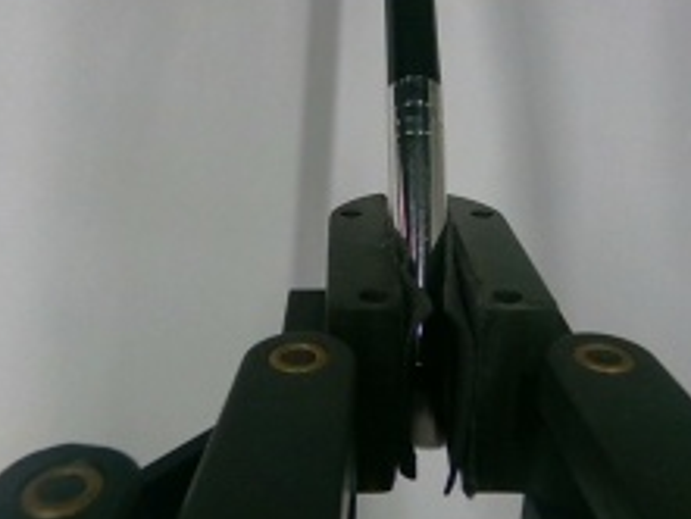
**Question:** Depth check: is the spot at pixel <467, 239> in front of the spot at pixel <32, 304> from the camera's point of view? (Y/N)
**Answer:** Y

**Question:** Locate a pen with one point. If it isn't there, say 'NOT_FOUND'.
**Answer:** <411, 79>

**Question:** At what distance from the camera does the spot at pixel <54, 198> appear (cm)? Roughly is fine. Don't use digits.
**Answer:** seventeen centimetres

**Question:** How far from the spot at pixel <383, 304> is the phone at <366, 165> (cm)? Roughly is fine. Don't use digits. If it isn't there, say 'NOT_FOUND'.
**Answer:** NOT_FOUND

